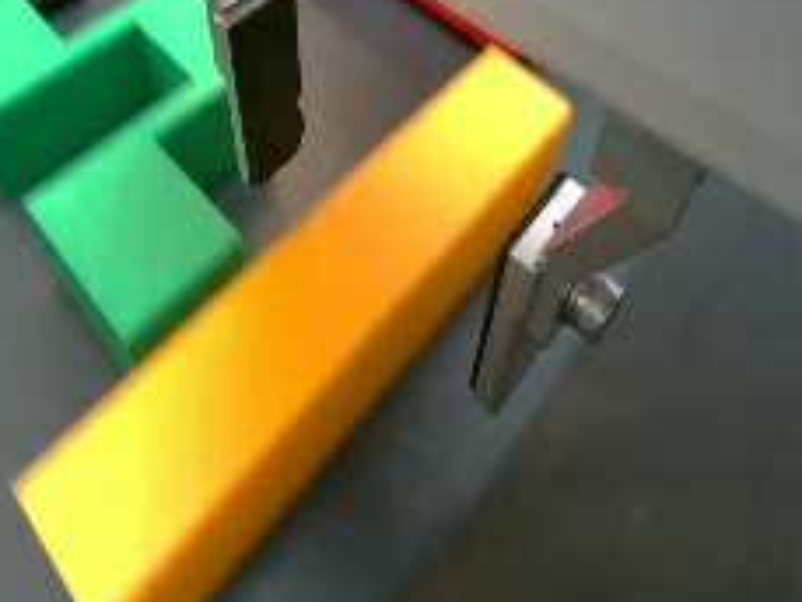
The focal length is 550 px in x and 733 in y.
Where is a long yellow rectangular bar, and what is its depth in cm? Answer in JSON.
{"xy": [159, 495], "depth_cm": 13.3}
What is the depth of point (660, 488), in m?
0.126
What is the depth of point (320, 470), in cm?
17.2
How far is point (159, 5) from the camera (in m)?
0.230
